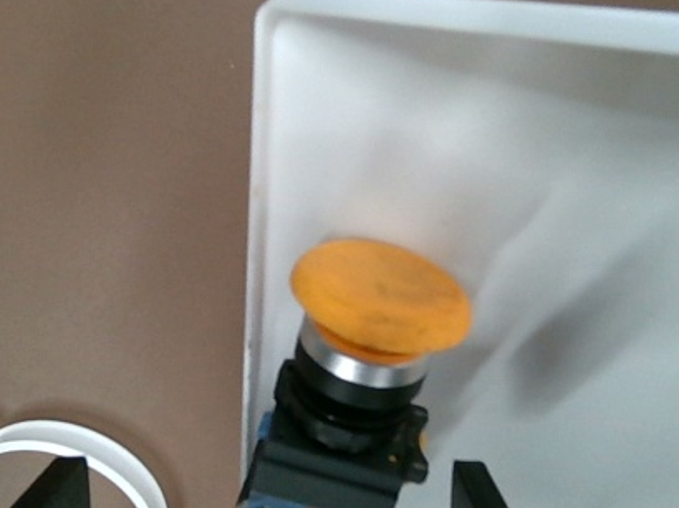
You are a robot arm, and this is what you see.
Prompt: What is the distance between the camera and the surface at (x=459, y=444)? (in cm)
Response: It's about 23.2 centimeters away.

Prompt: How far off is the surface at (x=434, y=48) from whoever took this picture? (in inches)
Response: Somewhere near 6.4 inches.

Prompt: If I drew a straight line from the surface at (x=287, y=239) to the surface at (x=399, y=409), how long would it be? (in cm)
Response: 6.3 centimeters

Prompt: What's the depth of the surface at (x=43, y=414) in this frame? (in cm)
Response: Around 45.4 centimeters.

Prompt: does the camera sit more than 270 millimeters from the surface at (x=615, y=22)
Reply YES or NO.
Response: NO

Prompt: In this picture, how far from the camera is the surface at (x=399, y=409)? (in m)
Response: About 0.185 meters from the camera.

